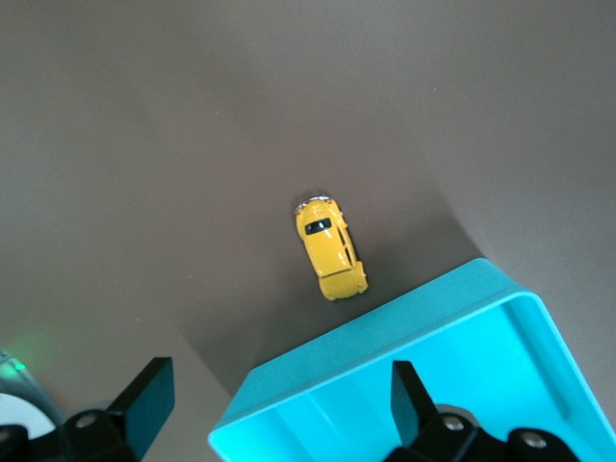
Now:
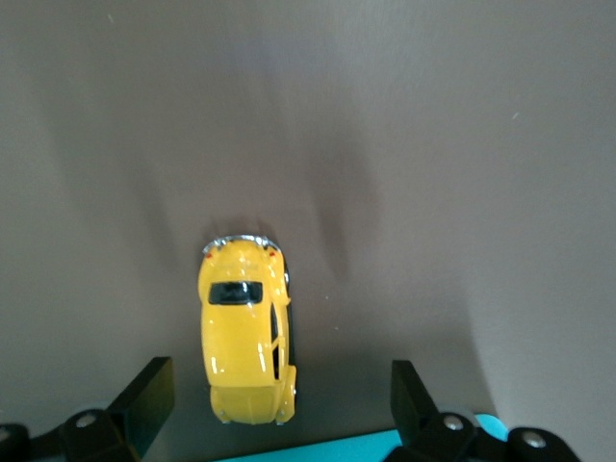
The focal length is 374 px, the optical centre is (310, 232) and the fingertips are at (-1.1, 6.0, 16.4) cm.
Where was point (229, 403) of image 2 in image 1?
[331, 286]
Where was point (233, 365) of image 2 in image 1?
[327, 265]
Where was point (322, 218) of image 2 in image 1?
[350, 177]
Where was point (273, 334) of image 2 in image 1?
[342, 242]
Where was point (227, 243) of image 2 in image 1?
[305, 205]
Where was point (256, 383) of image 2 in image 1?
[341, 268]
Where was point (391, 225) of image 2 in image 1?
[388, 169]
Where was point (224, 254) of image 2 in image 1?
[306, 210]
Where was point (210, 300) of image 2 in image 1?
[306, 233]
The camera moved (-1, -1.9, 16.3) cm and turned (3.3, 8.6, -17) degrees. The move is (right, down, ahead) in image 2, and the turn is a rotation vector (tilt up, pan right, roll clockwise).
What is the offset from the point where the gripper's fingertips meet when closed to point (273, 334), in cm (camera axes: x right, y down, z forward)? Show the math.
Same point in image 1: (342, 242)
Lens distortion: small
Corrected for the turn = (342, 242) rotated by (-3.3, -8.6, 17) degrees = (279, 264)
Parallax in y = 264 − 334 = -70 px
Pixels from centre = 264 − 232 = 32 px
Depth = (focal length × move down − pixels from centre × move ahead) / parallax = (374 × (-1.9) − 32 × 16.3) / (-70) = (-710.6 − 521.6) / (-70) = -1232.2 / (-70) = 17.6 cm
Right of the camera = (x − centre x) × depth / focal length = (273 − 310) × 17.6 / 374 = -1.7 cm
Down from the camera = (y − centre y) × depth / focal length = (334 − 232) × 17.6 / 374 = 4.8 cm
Offset = (right, down, depth) − fingertips = (-1.7, 4.8, 17.6) − (-1.1, 6.0, 16.4) = (-0.6, -1.2, 1.2) cm
Would closing now pinch that exact spot? maybe
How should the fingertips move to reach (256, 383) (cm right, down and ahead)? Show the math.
Same point in image 1: (341, 268)
Lens distortion: small
Corrected for the turn = (341, 268) rotated by (-3.3, -8.6, 17) degrees = (270, 289)
Parallax in y = 289 − 383 = -94 px
Pixels from centre = 289 − 232 = 57 px
Depth = (focal length × move down − pixels from centre × move ahead) / parallax = (374 × (-1.9) − 57 × 16.3) / (-94) = (-710.6 − 929.1) / (-94) = -1639.7 / (-94) = 17.4 cm
Right of the camera = (x − centre x) × depth / focal length = (256 − 310) × 17.4 / 374 = -2.5 cm
Down from the camera = (y − centre y) × depth / focal length = (383 − 232) × 17.4 / 374 = 7.0 cm
Offset = (right, down, depth) − fingertips = (-2.5, 7.0, 17.4) − (-1.1, 6.0, 16.4) = (-1.4, 1.0, 1.0) cm
Would closing now pinch that exact spot? maybe
